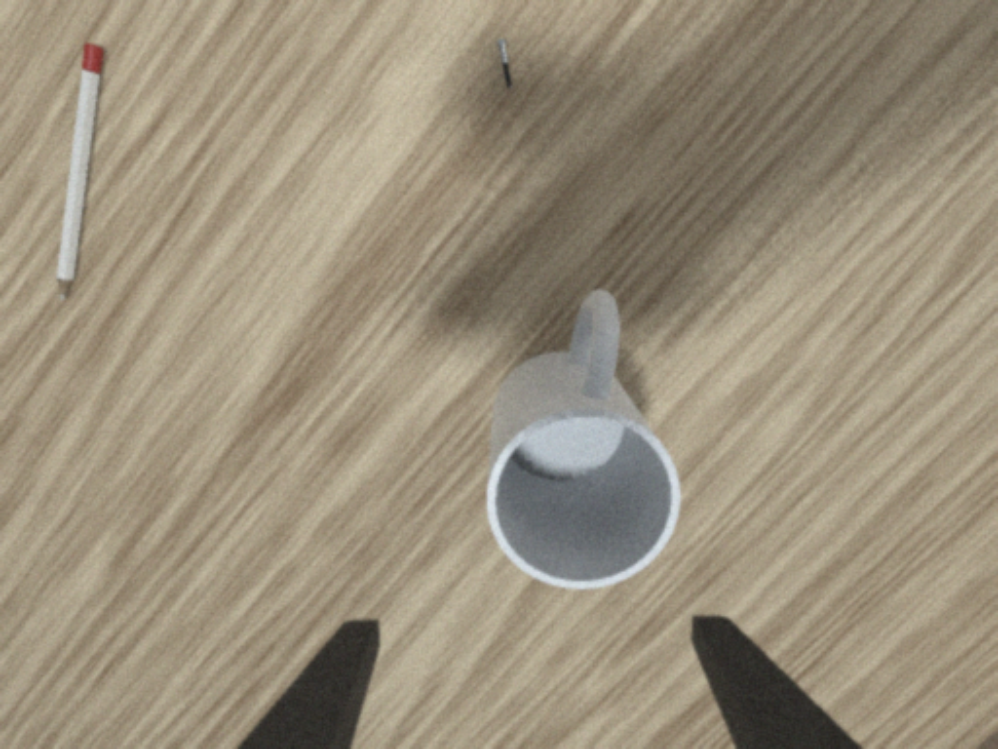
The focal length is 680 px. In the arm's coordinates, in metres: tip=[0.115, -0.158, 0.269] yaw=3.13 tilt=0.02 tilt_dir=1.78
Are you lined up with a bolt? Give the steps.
Bolt: pixel (503, 61)
Spot straight below the gripper: (515, 366)
Gap right in the picture ~ -0.004 m
Gap up in the picture ~ 0.139 m
Picture right, in the arm's axes = (cos(yaw), sin(yaw)) = (cos(3.13), sin(3.13)) = (-1.000, 0.012)
Picture up, in the arm's axes = (-sin(yaw), cos(yaw)) = (-0.012, -1.000)
Move = gap right * picture right + gap up * picture up = -0.004 * (-1.000, 0.012) + 0.139 * (-0.012, -1.000) = (0.002, -0.139) m
New position = tip + move = (0.115, -0.158) + (0.002, -0.139) = (0.117, -0.297) m
Distance to move = sqrt(0.002**2 + (-0.139)**2) = 0.139 m
Lined up (within 0.02 m)? 0.139 >= 0.02, so no
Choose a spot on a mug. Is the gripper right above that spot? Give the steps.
Mug: pixel (577, 469)
Spot straight below the gripper: (515, 366)
Gap right in the picture ~ 0.032 m
Gap up in the picture ~ -0.053 m
Picture right, in the arm's axes = (cos(yaw), sin(yaw)) = (cos(3.13), sin(3.13)) = (-1.000, 0.012)
Picture up, in the arm's axes = (-sin(yaw), cos(yaw)) = (-0.012, -1.000)
Move = gap right * picture right + gap up * picture up = 0.032 * (-1.000, 0.012) + (-0.053) * (-0.012, -1.000) = (-0.031, 0.053) m
New position = tip + move = (0.115, -0.158) + (-0.031, 0.053) = (0.084, -0.105) m
Distance to move = sqrt((-0.031)**2 + 0.053**2) = 0.061 m
Lined up (within 0.02 m)? 0.061 >= 0.02, so no
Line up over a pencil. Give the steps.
Pencil: pixel (78, 164)
Spot straight below the gripper: (515, 366)
Gap right in the picture ~ -0.197 m
Gap up in the picture ~ 0.099 m
Picture right, in the arm's axes = (cos(yaw), sin(yaw)) = (cos(3.13), sin(3.13)) = (-1.000, 0.012)
Picture up, in the arm's axes = (-sin(yaw), cos(yaw)) = (-0.012, -1.000)
Move = gap right * picture right + gap up * picture up = -0.197 * (-1.000, 0.012) + 0.099 * (-0.012, -1.000) = (0.196, -0.101) m
New position = tip + move = (0.115, -0.158) + (0.196, -0.101) = (0.311, -0.259) m
Distance to move = sqrt(0.196**2 + (-0.101)**2) = 0.220 m
Already lined up (within 0.02 m)? 0.220 >= 0.02, so no
